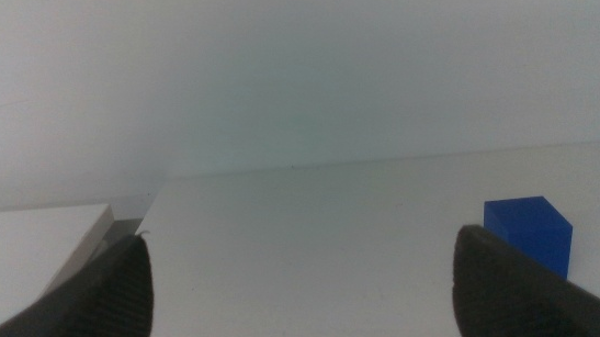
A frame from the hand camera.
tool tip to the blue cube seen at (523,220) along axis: 23.8 cm
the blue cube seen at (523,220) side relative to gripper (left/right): right
